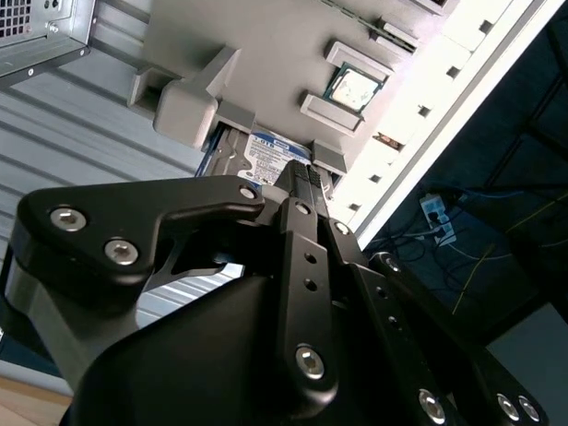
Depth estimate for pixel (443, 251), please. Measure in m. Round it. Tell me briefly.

Its depth is about 1.5 m.

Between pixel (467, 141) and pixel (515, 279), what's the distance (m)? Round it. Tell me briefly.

Close to 0.7 m.

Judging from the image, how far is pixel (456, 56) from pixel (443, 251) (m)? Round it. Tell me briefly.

That's roughly 1.3 m.

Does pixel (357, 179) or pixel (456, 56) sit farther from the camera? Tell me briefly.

I think pixel (357, 179).

